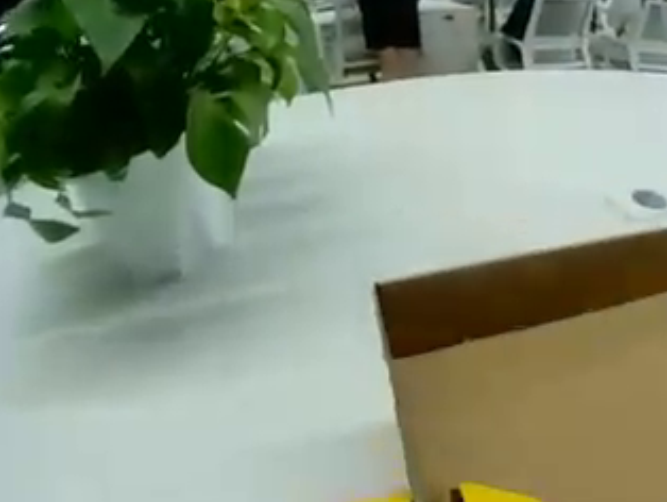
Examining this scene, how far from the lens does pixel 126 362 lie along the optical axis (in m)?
0.330

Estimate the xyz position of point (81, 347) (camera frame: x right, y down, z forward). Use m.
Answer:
(-0.235, 0.079, 0.358)

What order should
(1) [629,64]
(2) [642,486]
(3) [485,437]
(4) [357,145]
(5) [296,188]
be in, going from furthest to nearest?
1. (1) [629,64]
2. (4) [357,145]
3. (5) [296,188]
4. (3) [485,437]
5. (2) [642,486]

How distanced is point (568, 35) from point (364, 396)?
8.934ft

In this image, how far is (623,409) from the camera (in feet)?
0.475

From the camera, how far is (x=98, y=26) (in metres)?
0.222

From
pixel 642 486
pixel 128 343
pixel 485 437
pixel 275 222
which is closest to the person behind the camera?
pixel 642 486

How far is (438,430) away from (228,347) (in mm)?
196

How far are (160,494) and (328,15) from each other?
300.4 cm

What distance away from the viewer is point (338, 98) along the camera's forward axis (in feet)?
2.661

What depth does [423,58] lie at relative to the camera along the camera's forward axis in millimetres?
2702

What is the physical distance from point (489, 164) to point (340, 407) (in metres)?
0.344

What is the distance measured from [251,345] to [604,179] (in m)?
0.395

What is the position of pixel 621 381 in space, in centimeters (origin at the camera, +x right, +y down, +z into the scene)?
(12.1, 5.6, 15.7)

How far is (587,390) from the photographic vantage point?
161mm

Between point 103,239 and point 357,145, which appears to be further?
point 357,145

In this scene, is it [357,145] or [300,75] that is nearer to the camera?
[300,75]

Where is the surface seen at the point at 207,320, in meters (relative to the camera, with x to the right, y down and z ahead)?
(-0.104, 0.053, 0.353)

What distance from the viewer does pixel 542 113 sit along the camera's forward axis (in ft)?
2.005

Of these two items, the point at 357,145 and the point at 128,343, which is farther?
the point at 357,145

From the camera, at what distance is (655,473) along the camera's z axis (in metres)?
0.114

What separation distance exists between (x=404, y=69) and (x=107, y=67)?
262.7 cm

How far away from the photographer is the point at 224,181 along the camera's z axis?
0.965 ft
